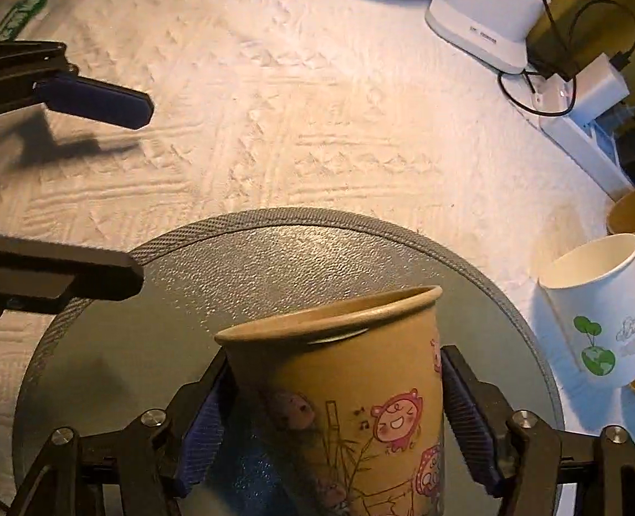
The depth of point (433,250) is 7 inches.
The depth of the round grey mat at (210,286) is 6 inches.
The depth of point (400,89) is 8 inches.
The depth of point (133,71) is 6 inches.
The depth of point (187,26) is 7 inches.
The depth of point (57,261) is 3 inches.
